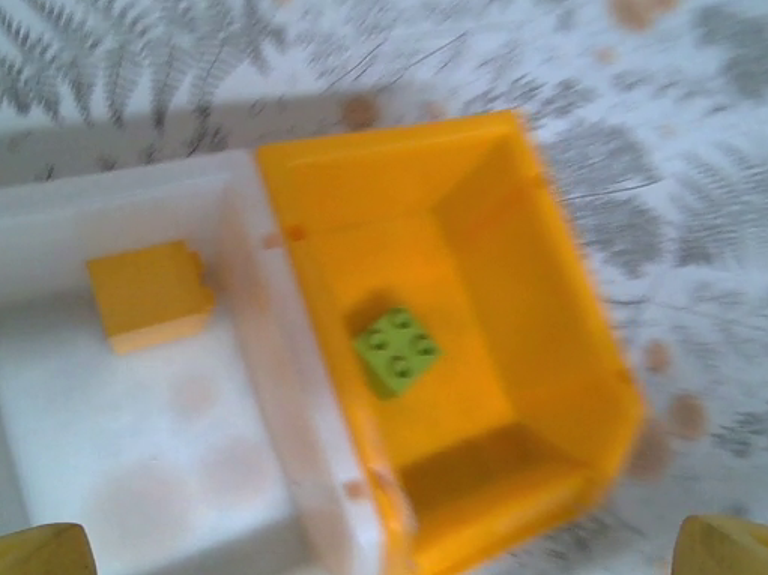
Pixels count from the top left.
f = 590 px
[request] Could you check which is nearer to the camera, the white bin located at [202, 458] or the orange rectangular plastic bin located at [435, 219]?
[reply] The white bin is nearer.
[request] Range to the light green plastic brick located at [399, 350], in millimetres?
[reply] Approximately 266 mm.
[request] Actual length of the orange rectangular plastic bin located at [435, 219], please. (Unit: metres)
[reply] Best guess, 0.180 m.
